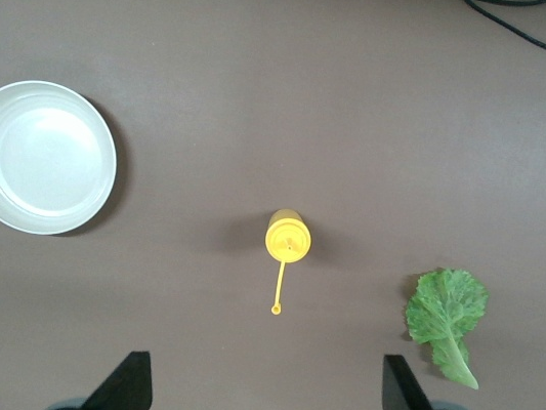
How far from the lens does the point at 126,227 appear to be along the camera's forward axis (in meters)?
0.566

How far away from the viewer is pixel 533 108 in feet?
1.753

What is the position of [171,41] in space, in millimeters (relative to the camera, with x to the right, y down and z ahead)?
(-135, -218, 545)

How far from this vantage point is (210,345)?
57.6 centimetres

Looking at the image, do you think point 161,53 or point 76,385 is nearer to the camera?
point 161,53

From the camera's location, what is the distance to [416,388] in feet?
0.386

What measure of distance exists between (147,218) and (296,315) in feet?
0.827

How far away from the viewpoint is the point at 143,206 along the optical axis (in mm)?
563

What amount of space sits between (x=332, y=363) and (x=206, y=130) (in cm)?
38.0

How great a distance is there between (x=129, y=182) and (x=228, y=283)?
19.6cm

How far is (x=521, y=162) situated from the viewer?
541mm

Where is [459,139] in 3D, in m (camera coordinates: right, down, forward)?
(0.261, -0.091, 0.541)

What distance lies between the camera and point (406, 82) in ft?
1.765

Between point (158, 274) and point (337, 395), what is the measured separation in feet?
1.045

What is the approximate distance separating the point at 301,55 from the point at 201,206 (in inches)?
9.73

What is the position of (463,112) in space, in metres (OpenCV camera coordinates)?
(0.265, -0.129, 0.538)

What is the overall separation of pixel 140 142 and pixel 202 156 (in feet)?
0.281

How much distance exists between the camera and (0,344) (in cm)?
58.5

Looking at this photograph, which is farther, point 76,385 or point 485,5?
point 76,385

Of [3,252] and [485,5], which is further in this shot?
[3,252]

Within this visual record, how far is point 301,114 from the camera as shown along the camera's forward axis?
54.6 cm
